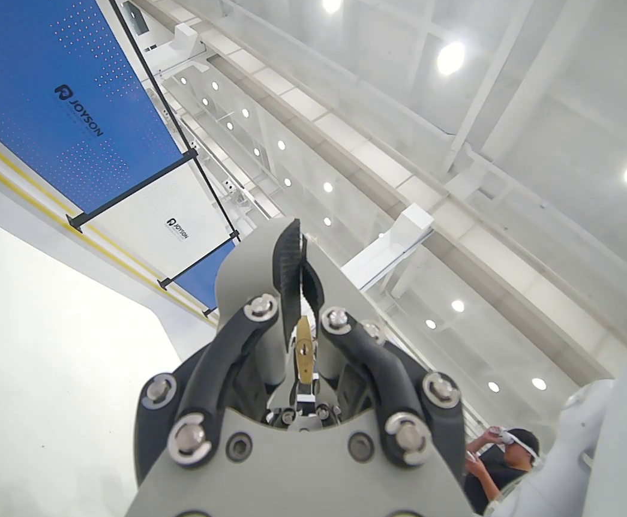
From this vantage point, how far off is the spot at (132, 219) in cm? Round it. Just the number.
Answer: 258
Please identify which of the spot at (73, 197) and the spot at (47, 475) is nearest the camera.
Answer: spot at (47, 475)
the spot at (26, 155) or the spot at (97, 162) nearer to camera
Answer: spot at (26, 155)
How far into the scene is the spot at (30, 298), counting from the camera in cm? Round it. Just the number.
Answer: 36
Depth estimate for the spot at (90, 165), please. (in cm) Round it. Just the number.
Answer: 200
